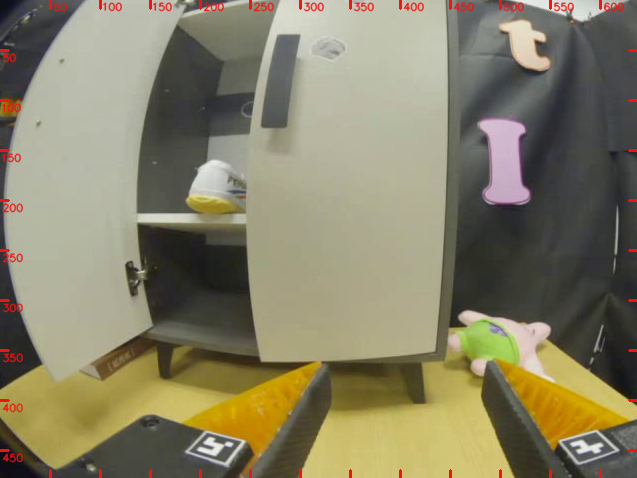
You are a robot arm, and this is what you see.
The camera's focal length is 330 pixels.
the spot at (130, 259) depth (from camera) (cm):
45.2
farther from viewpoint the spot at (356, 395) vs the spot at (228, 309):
spot at (228, 309)
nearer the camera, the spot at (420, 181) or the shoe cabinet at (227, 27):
spot at (420, 181)
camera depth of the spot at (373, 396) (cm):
46.0
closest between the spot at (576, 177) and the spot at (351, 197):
spot at (351, 197)
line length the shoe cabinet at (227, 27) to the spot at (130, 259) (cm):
52.7
